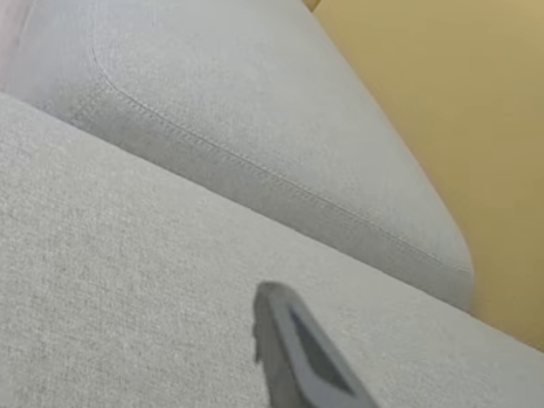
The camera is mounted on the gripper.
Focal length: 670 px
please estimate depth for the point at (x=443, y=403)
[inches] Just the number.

16.5

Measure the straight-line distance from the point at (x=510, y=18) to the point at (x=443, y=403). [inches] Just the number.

34.4

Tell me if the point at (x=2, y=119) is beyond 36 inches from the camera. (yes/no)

No

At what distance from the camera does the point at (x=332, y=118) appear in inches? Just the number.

34.8

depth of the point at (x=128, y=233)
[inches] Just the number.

13.9

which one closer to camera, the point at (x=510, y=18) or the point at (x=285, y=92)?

point at (x=285, y=92)

